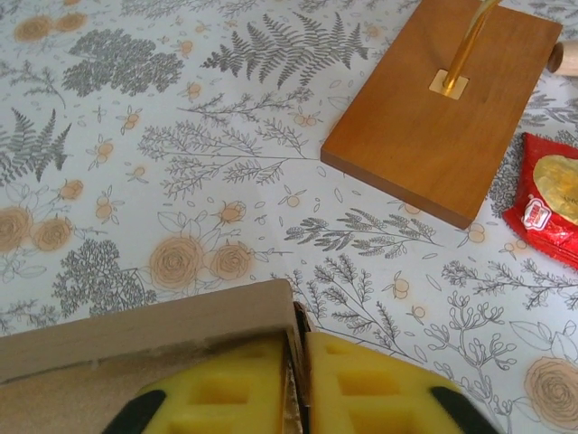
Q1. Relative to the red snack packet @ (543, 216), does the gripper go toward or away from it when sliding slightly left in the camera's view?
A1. away from

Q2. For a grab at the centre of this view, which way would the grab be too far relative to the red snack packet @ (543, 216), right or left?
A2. left

